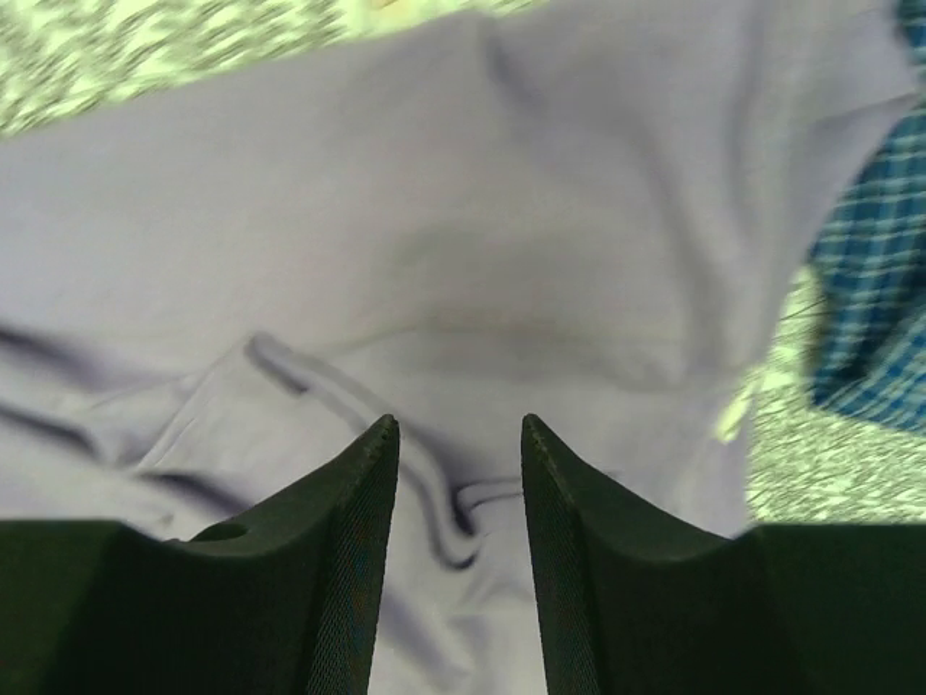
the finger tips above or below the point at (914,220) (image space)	below
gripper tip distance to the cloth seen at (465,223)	0.059 m
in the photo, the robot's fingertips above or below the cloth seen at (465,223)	below
